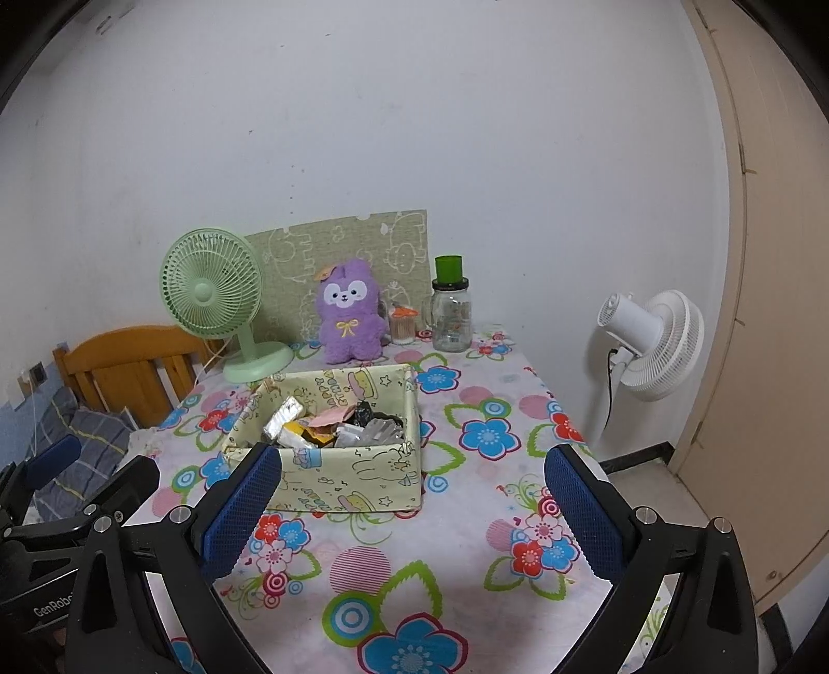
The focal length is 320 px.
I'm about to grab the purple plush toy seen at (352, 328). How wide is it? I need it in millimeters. 121 mm.
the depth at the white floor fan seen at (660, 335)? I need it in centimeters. 57.6 cm.
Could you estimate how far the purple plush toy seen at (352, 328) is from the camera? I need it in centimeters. 61.6 cm.
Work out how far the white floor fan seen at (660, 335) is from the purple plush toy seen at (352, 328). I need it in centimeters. 69.5 cm.
